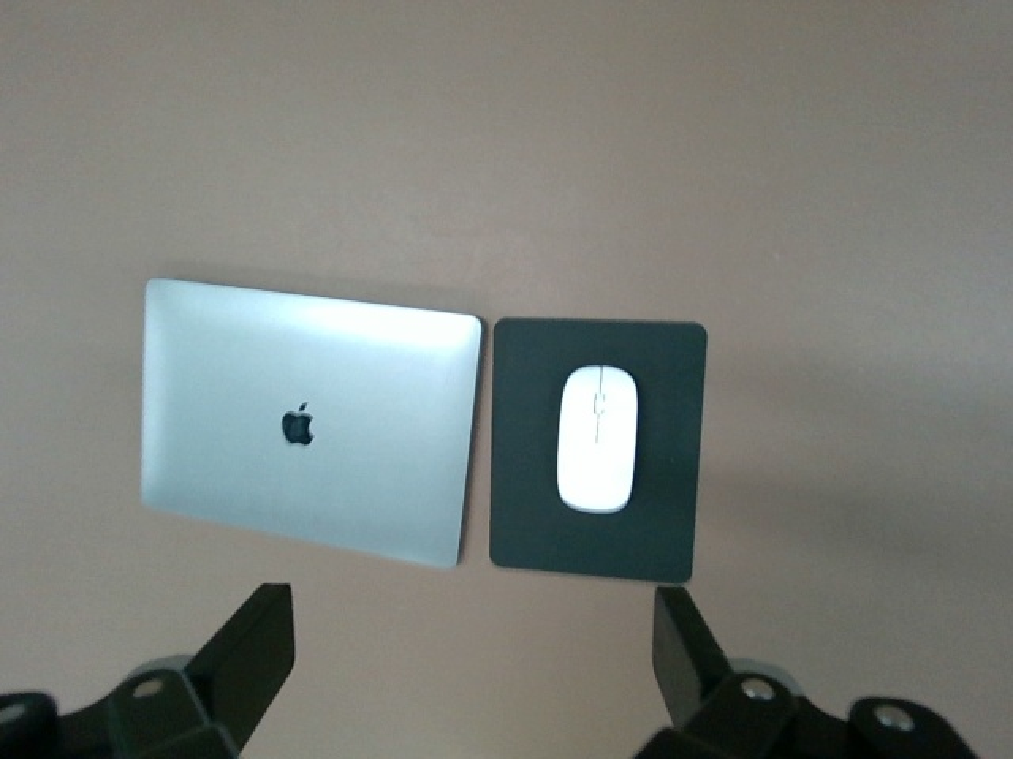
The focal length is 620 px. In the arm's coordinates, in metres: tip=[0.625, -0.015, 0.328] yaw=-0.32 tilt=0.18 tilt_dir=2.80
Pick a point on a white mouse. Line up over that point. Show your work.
White mouse: at (597, 438)
Where the gripper would land: (572, 431)
Gap right in the image ≈ 0.020 m
Gap up in the image ≈ -0.005 m
Image right, in the arm's axes = (cos(yaw), sin(yaw)) = (cos(-0.32), sin(-0.32)) = (0.949, -0.315)
Image up, in the arm's axes = (-sin(yaw), cos(yaw)) = (0.315, 0.949)
Move = gap right × image right + gap up × image up = 0.020 × (0.949, -0.315) + (-0.005) × (0.315, 0.949) = (0.017, -0.011) m
Target = tip + move = (0.625, -0.015) + (0.017, -0.011) = (0.642, -0.026) m
Length of the move = √(0.017² + (-0.011)²) = 0.02025 m
Lined up before moving (within 0.02 m)? 0.02025 ≥ 0.02, so no
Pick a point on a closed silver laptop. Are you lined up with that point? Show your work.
Closed silver laptop: at (303, 418)
Where the gripper would land: (572, 431)
Gap right in the image ≈ -0.229 m
Gap up in the image ≈ 0.008 m
Image right, in the arm's axes = (cos(yaw), sin(yaw)) = (cos(-0.32), sin(-0.32)) = (0.949, -0.315)
Image up, in the arm's axes = (-sin(yaw), cos(yaw)) = (0.315, 0.949)
Move = gap right × image right + gap up × image up = -0.229 × (0.949, -0.315) + 0.008 × (0.315, 0.949) = (-0.215, 0.080) m
Target = tip + move = (0.625, -0.015) + (-0.215, 0.080) = (0.410, 0.065) m
Length of the move = √((-0.215)² + 0.080²) = 0.229 m
Lined up (within 0.02 m)? 0.229 ≥ 0.02, so no
